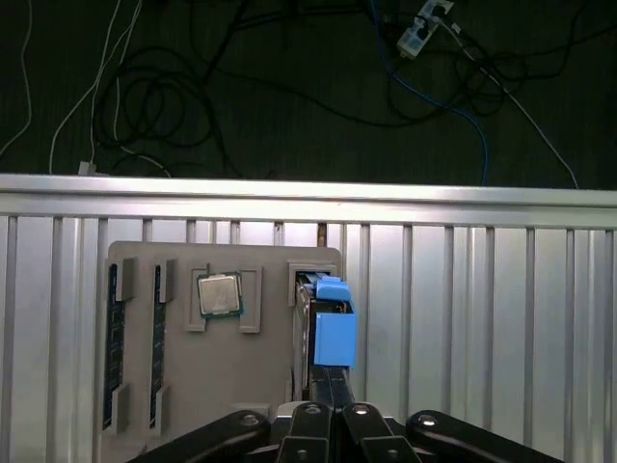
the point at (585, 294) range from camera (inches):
14.3
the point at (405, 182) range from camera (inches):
47.1
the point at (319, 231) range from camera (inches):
14.0
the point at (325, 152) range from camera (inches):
46.7
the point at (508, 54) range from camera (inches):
47.8
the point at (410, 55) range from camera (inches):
47.2
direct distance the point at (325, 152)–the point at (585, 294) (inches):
35.7
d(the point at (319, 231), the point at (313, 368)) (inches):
7.2
